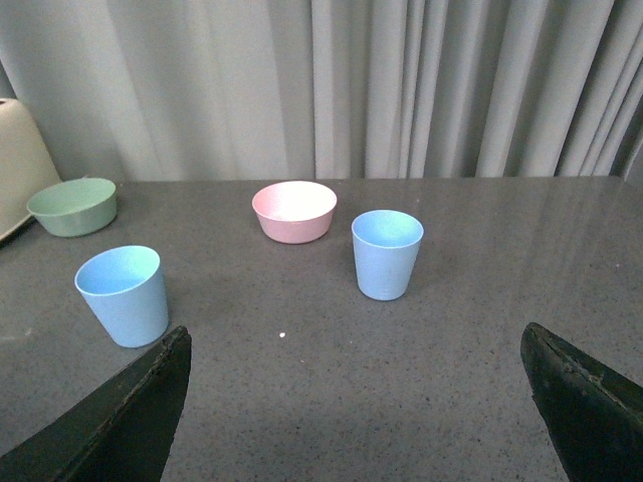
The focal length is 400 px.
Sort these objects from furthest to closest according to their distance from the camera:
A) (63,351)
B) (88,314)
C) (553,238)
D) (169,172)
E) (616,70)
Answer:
(169,172) → (616,70) → (553,238) → (88,314) → (63,351)

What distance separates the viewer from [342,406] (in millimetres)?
345

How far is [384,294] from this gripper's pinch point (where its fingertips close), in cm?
35.7

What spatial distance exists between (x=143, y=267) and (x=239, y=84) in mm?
371

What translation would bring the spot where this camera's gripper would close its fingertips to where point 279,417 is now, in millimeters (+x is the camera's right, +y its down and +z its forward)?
(-43, 122, 236)

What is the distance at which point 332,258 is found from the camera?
0.53 m

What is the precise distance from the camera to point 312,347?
39.9cm

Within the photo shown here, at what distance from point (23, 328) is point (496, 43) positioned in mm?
761

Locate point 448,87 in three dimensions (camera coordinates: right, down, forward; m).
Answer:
(0.209, -0.261, 0.658)

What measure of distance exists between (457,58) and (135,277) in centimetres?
56.7

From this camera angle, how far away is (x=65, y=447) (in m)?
0.06

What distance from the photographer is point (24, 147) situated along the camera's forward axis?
2.030 feet

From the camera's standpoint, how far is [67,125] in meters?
0.71

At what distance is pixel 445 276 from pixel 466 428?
20.6cm

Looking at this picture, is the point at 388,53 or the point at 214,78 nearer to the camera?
the point at 388,53

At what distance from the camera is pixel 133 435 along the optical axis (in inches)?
2.88

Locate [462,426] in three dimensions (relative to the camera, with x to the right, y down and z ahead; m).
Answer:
(0.116, 0.149, 0.327)

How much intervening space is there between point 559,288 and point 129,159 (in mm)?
718

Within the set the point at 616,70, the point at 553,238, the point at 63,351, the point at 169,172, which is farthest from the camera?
the point at 169,172

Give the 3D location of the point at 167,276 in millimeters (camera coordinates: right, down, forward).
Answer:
(-193, 39, 499)

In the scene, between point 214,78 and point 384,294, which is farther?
point 214,78

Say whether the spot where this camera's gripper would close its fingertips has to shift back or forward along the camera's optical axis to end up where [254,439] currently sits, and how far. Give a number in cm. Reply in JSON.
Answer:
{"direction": "forward", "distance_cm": 21.9}

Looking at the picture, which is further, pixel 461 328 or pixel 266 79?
pixel 266 79

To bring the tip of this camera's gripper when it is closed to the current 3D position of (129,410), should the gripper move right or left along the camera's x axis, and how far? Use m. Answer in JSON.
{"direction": "left", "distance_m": 0.043}

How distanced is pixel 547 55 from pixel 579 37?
0.160 feet

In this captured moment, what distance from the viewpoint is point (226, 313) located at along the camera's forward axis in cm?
44.2

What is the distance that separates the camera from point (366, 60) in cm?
63.2
